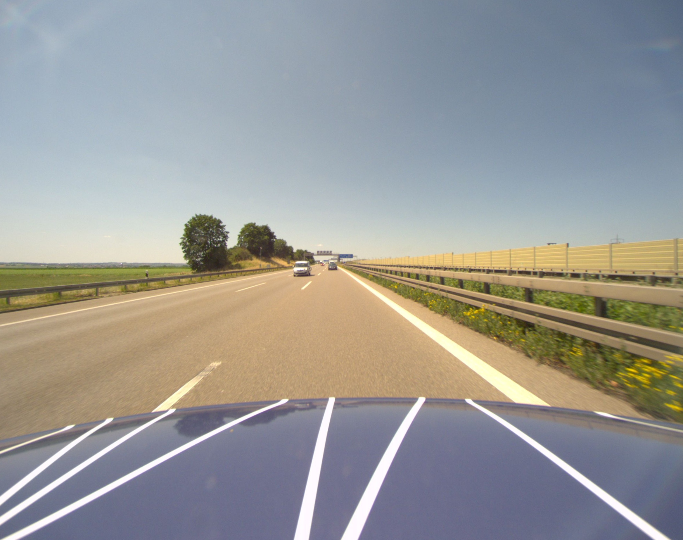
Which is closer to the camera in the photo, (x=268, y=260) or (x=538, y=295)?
(x=538, y=295)

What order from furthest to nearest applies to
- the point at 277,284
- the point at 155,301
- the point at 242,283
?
the point at 242,283 > the point at 277,284 > the point at 155,301

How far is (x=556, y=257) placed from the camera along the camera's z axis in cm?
3446

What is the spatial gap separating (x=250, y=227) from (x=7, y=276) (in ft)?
157

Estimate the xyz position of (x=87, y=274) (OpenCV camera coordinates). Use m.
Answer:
(-56.74, 0.87, 57.05)

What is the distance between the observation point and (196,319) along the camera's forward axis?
8181mm

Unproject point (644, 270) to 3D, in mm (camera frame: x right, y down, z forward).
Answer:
(23528, -4, 21698)

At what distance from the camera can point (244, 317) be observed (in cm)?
839

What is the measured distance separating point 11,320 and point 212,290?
353 inches

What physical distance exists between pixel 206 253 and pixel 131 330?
53698 millimetres

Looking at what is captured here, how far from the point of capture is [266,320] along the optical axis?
783 cm

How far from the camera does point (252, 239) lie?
73.0 metres

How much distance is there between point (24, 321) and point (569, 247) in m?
44.7

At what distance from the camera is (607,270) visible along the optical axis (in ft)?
80.3

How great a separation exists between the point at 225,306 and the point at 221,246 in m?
51.3

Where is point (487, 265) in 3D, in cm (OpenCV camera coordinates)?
(2624, -90, 4923)

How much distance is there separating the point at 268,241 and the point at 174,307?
68860mm

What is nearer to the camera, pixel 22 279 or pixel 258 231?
pixel 22 279

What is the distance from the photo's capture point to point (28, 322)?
27.2 ft

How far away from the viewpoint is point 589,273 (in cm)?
2592

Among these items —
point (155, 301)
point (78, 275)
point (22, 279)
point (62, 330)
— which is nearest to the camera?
point (62, 330)

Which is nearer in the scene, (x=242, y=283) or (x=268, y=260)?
(x=242, y=283)

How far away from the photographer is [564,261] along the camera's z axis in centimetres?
3333
